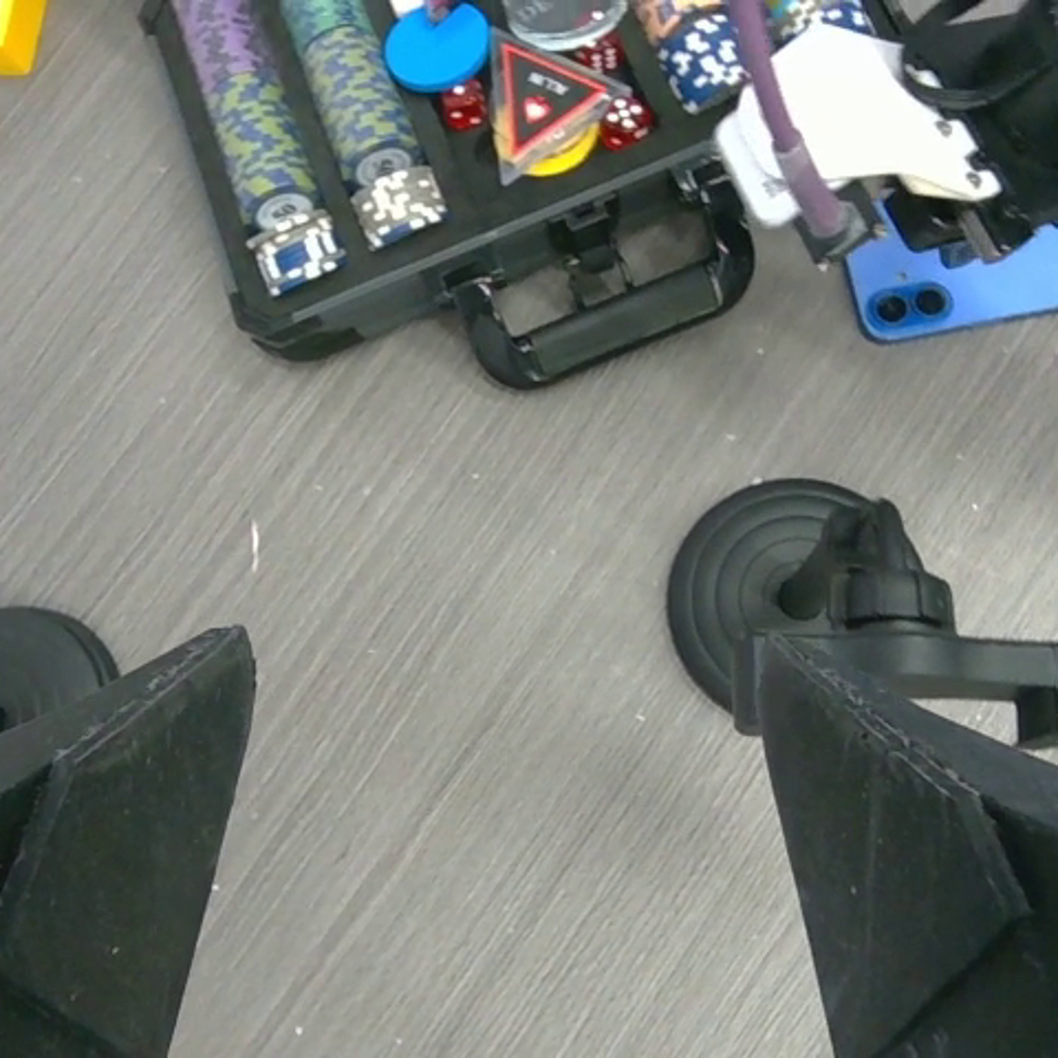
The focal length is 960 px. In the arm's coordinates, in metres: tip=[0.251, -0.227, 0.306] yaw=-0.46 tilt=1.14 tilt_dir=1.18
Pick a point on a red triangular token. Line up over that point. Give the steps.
Red triangular token: pixel (554, 89)
Going straight down, the gripper lands at: (607, 737)
Gap right in the image: about -0.012 m
Gap up in the image: about 0.288 m
Image right, in the arm's axes = (cos(yaw), sin(yaw)) = (cos(-0.46), sin(-0.46)) = (0.896, -0.444)
Image up, in the arm's axes = (-sin(yaw), cos(yaw)) = (0.444, 0.896)
Move = gap right * image right + gap up * image up = -0.012 * (0.896, -0.444) + 0.288 * (0.444, 0.896) = (0.117, 0.263) m
New position = tip + move = (0.251, -0.227) + (0.117, 0.263) = (0.368, 0.036) m
Length of the move = sqrt(0.117^2 + 0.263^2) = 0.288 m
Lined up to begin with (within 0.02 m)? 0.288 >= 0.02, so no
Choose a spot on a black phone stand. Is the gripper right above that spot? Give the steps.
Black phone stand: pixel (20, 662)
Going straight down, the gripper lands at: (607, 737)
Gap right in the image: about -0.279 m
Gap up in the image: about 0.036 m
Image right, in the arm's axes = (cos(yaw), sin(yaw)) = (cos(-0.46), sin(-0.46)) = (0.896, -0.444)
Image up, in the arm's axes = (-sin(yaw), cos(yaw)) = (0.444, 0.896)
Move = gap right * image right + gap up * image up = -0.279 * (0.896, -0.444) + 0.036 * (0.444, 0.896) = (-0.234, 0.156) m
New position = tip + move = (0.251, -0.227) + (-0.234, 0.156) = (0.017, -0.071) m
Length of the move = sqrt((-0.234)^2 + 0.156^2) = 0.281 m
Lined up (within 0.02 m)? 0.281 >= 0.02, so no
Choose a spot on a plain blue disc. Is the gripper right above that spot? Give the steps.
Plain blue disc: pixel (437, 54)
Going straight down, the gripper lands at: (607, 737)
Gap right in the image: about -0.066 m
Gap up in the image: about 0.309 m
Image right, in the arm's axes = (cos(yaw), sin(yaw)) = (cos(-0.46), sin(-0.46)) = (0.896, -0.444)
Image up, in the arm's axes = (-sin(yaw), cos(yaw)) = (0.444, 0.896)
Move = gap right * image right + gap up * image up = -0.066 * (0.896, -0.444) + 0.309 * (0.444, 0.896) = (0.078, 0.306) m
New position = tip + move = (0.251, -0.227) + (0.078, 0.306) = (0.329, 0.079) m
Length of the move = sqrt(0.078^2 + 0.306^2) = 0.316 m
Lined up (within 0.02 m)? 0.316 >= 0.02, so no
